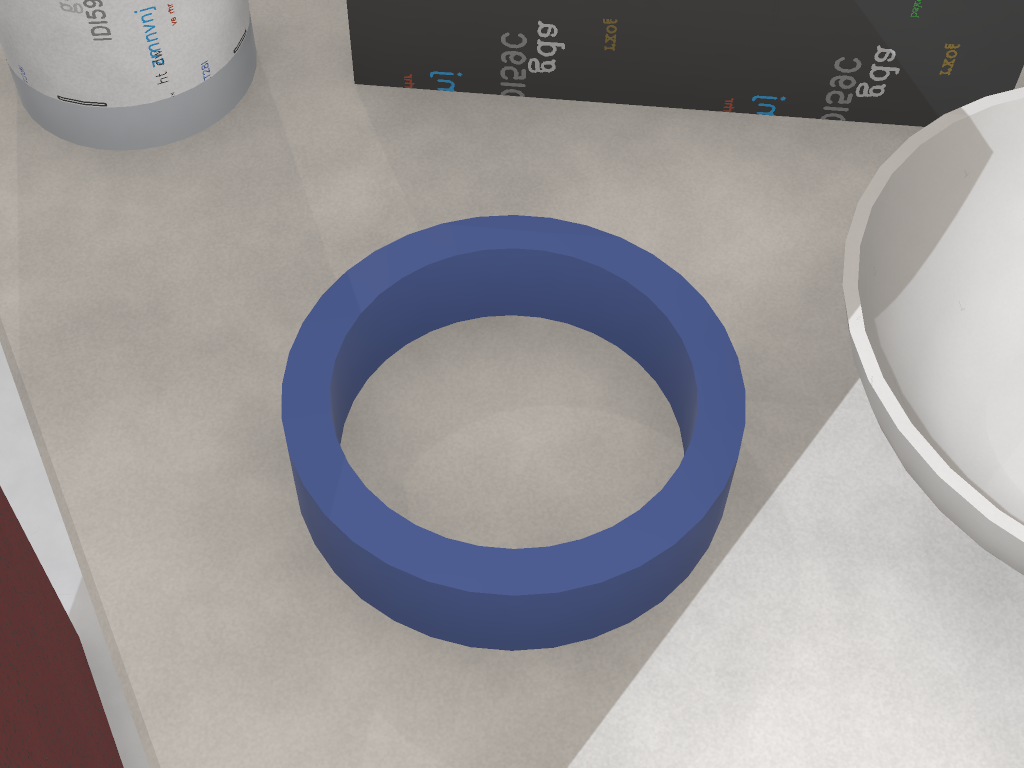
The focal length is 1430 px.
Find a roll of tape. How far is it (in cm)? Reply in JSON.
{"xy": [528, 285], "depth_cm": 32.9}
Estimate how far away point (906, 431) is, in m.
0.264
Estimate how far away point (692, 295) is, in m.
0.312
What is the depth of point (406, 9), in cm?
36.0
